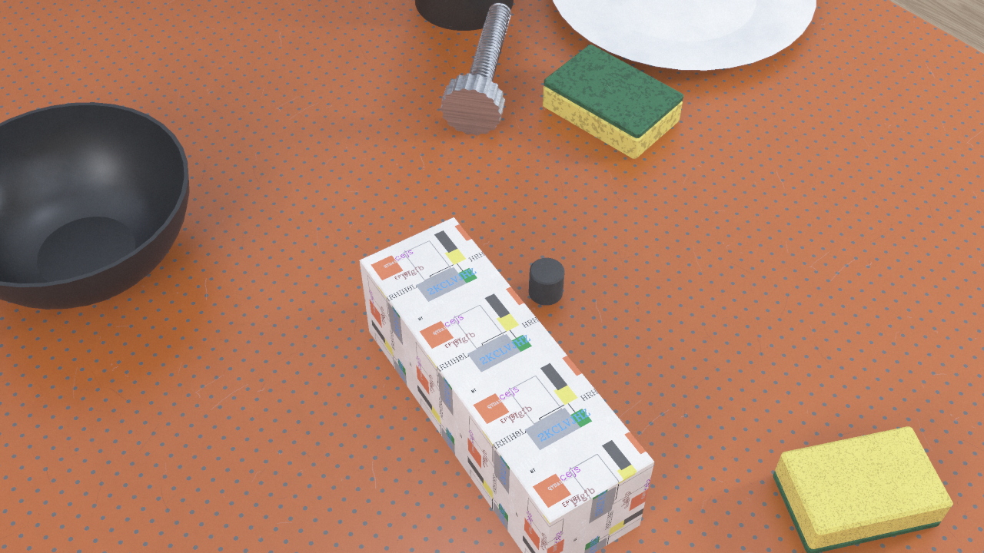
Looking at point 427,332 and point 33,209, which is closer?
point 427,332

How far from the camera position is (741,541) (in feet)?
2.17

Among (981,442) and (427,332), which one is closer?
(427,332)

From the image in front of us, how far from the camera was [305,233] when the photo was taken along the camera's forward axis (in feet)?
2.67

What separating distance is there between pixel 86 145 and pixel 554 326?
36.9 cm

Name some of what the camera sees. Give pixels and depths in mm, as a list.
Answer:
- bowl (86, 202): 823 mm
- cylinder (546, 281): 754 mm

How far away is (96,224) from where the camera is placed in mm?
813

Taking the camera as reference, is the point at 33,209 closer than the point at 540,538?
No

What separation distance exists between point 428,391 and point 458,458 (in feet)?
0.15

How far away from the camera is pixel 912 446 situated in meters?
0.67

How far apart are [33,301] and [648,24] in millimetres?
549

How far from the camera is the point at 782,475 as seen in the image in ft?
2.20

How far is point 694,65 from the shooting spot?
913mm

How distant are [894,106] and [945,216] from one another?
12.2 centimetres

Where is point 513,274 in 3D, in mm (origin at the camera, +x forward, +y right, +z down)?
(790, 16, -1)

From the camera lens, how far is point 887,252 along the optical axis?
804 mm

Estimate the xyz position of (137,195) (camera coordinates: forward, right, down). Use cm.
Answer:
(81.8, -26.1, -6.0)

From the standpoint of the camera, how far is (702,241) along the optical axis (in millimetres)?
810
